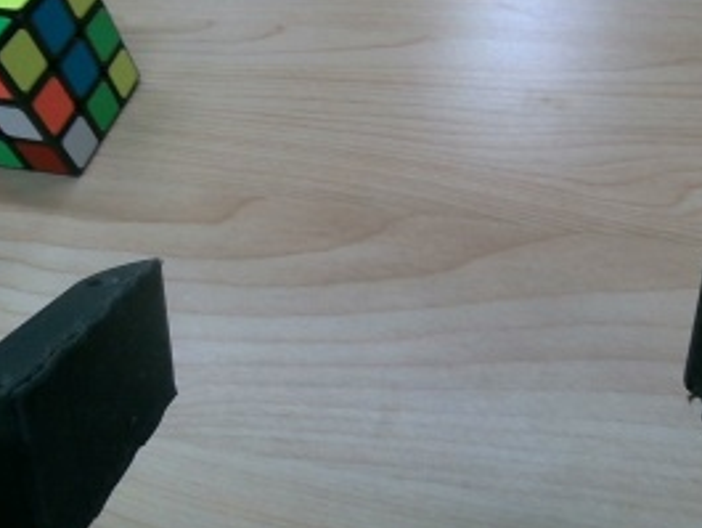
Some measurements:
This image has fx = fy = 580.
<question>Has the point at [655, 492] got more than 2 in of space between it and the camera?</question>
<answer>Yes.</answer>
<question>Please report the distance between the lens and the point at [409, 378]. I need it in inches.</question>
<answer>6.6 in.</answer>
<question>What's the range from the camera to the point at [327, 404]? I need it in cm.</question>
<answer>16.5 cm.</answer>
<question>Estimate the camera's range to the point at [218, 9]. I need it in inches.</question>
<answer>10.6 in.</answer>
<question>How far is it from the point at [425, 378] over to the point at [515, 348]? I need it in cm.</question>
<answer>2.8 cm.</answer>
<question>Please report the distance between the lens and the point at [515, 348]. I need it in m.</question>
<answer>0.169 m.</answer>
